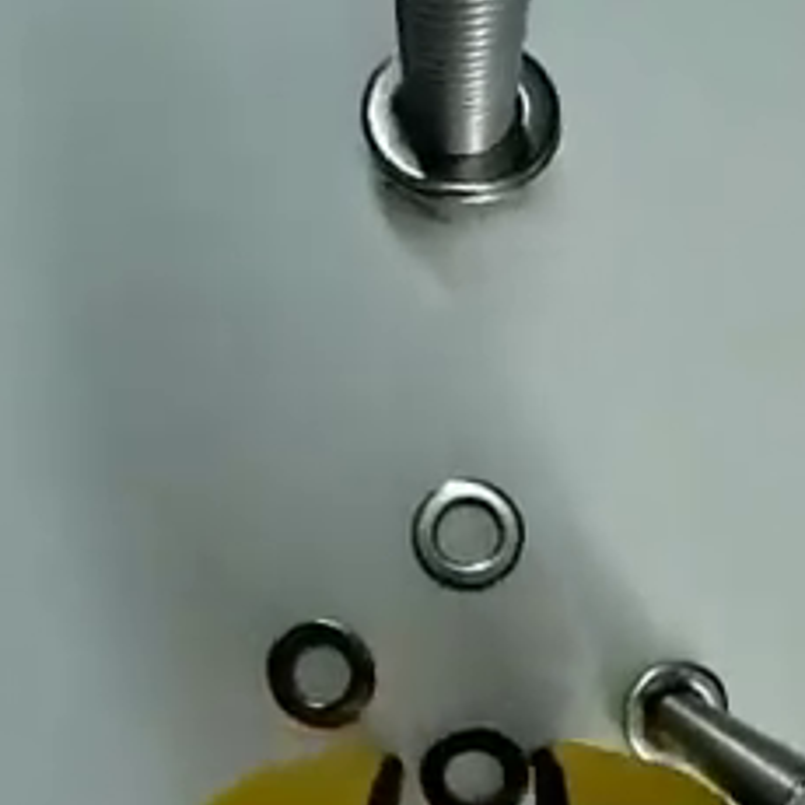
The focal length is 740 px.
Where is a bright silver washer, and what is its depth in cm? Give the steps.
Pixel: (470, 533)
Edges: (411, 535), (523, 535)
Size in pixels = 523 − 411 = 112 px
Actual size ≈ 2.0 cm
Depth = focal length × actual size / size in pixels = 740 × 2.0 / 112 = 13.2 cm
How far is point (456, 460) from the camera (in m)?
0.132
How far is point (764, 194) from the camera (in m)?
0.140
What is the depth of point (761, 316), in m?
0.135
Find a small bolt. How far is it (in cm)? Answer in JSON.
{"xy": [740, 761], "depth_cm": 8.4}
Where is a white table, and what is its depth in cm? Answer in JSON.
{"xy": [40, 288], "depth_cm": 14.0}
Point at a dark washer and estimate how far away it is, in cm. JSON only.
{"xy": [474, 775], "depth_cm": 12.2}
